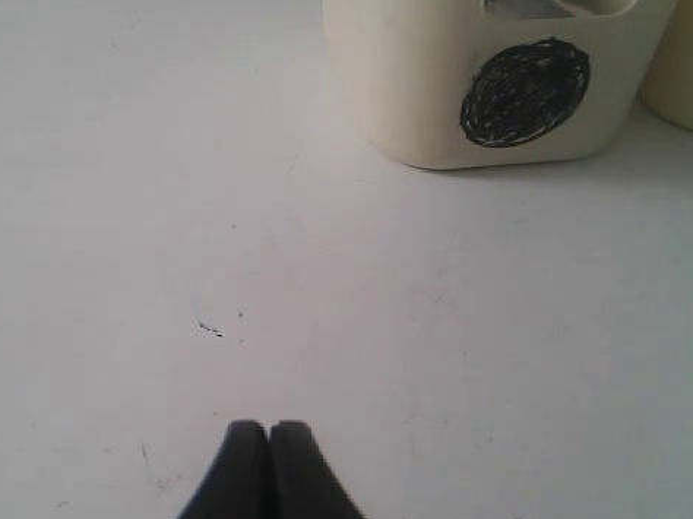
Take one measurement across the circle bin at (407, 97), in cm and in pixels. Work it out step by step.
True size: about 18.3 cm
Edge pixels: (336, 67), (648, 67)
Size in the image = 648 - 336 = 312 px
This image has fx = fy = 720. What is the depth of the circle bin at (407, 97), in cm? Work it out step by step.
Depth = focal length * true size / size in the image = 720 * 18.3 / 312 = 42.2 cm
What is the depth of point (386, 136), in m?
0.416
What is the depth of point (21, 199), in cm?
41.0
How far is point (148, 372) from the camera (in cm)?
30.7
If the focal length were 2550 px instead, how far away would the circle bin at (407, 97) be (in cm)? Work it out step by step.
Depth = focal length * true size / size in the image = 2550 * 18.3 / 312 = 149.6 cm
